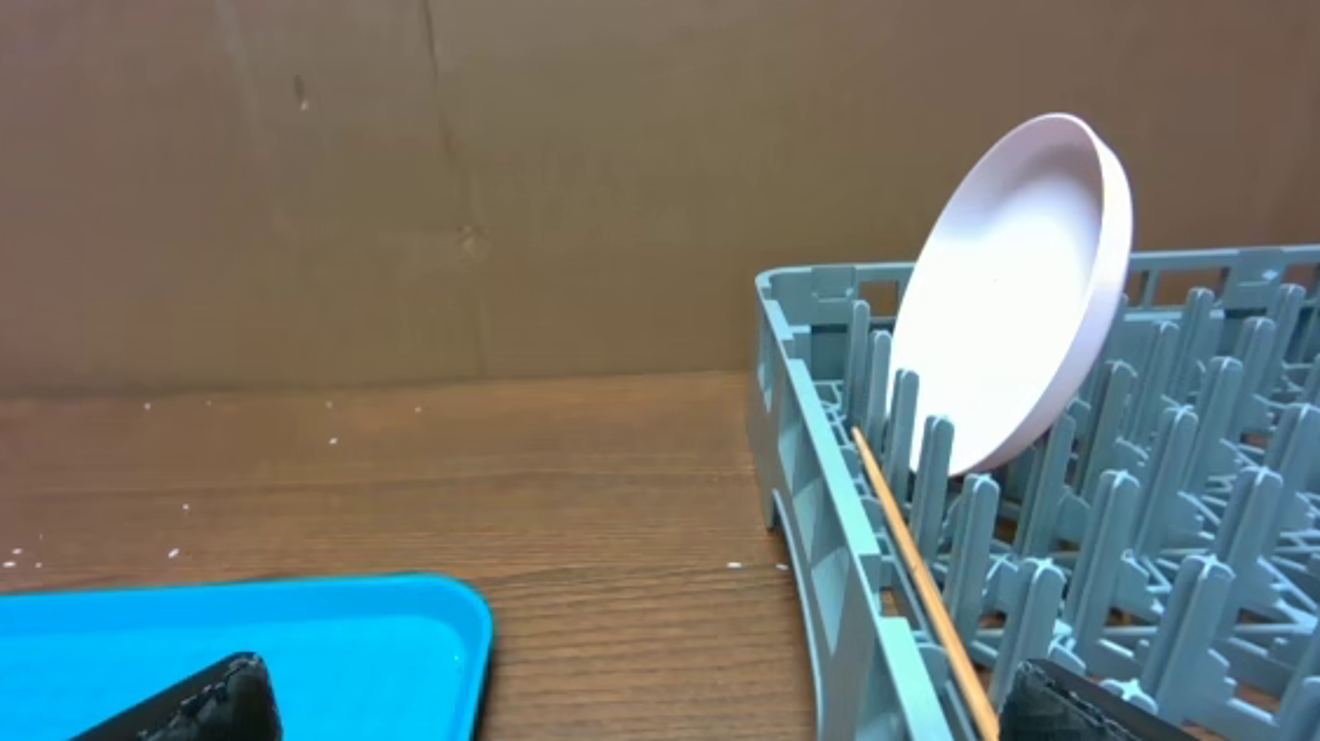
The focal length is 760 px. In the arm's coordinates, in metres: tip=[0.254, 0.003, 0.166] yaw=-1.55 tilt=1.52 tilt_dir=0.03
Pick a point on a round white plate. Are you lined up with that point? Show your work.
Round white plate: pixel (1025, 280)
Where the gripper would land if it went straight down: below the image
Gap right in the image ≈ 0.190 m
Gap up in the image ≈ 0.305 m
Image right, in the arm's axes = (cos(yaw), sin(yaw)) = (cos(-1.55), sin(-1.55)) = (0.021, -1.000)
Image up, in the arm's axes = (-sin(yaw), cos(yaw)) = (1.000, 0.021)
Move = gap right · image right + gap up · image up = 0.190 · (0.021, -1.000) + 0.305 · (1.000, 0.021) = (0.309, -0.184) m
Goal = tip + move = (0.254, 0.003) + (0.309, -0.184) = (0.563, -0.181) m
Length of the move = √(0.309² + (-0.184)²) = 0.360 m
Lined up (within 0.02 m)? 0.360 ≥ 0.02, so no
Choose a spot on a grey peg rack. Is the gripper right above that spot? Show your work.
Grey peg rack: pixel (833, 507)
Where the gripper would land if it went straight down: below the image
Gap right in the image ≈ 0.066 m
Gap up in the image ≈ 0.167 m
Image right, in the arm's axes = (cos(yaw), sin(yaw)) = (cos(-1.55), sin(-1.55)) = (0.021, -1.000)
Image up, in the arm's axes = (-sin(yaw), cos(yaw)) = (1.000, 0.021)
Move = gap right · image right + gap up · image up = 0.066 · (0.021, -1.000) + 0.167 · (1.000, 0.021) = (0.168, -0.062) m
Goal = tip + move = (0.254, 0.003) + (0.168, -0.062) = (0.422, -0.059) m
Length of the move = √(0.168² + (-0.062)²) = 0.179 m
Lined up (within 0.02 m)? 0.179 ≥ 0.02, so no
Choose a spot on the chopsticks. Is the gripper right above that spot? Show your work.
Chopsticks: pixel (922, 575)
Where the gripper would land if it went straight down: below the image
Gap right in the image ≈ 0.119 m
Gap up in the image ≈ 0.204 m
Image right, in the arm's axes = (cos(yaw), sin(yaw)) = (cos(-1.55), sin(-1.55)) = (0.021, -1.000)
Image up, in the arm's axes = (-sin(yaw), cos(yaw)) = (1.000, 0.021)
Move = gap right · image right + gap up · image up = 0.119 · (0.021, -1.000) + 0.204 · (1.000, 0.021) = (0.206, -0.115) m
Goal = tip + move = (0.254, 0.003) + (0.206, -0.115) = (0.460, -0.112) m
Length of the move = √(0.206² + (-0.115)²) = 0.236 m
Lined up (within 0.02 m)? 0.236 ≥ 0.02, so no
